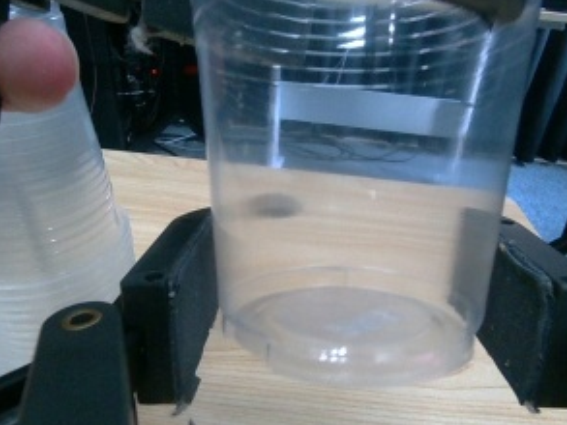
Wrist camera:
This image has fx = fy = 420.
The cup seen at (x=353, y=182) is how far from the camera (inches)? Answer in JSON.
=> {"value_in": 2.9}
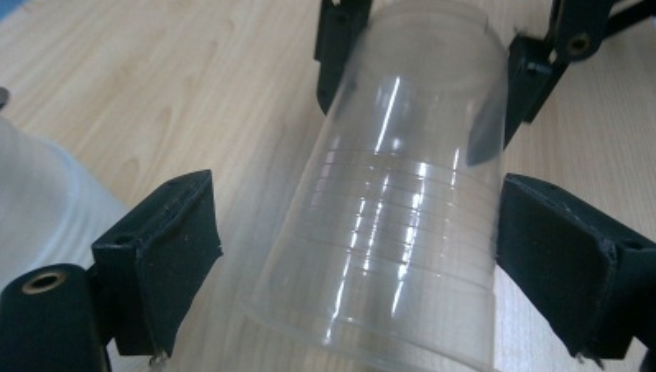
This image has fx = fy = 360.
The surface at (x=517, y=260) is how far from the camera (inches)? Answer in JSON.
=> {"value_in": 3.5}
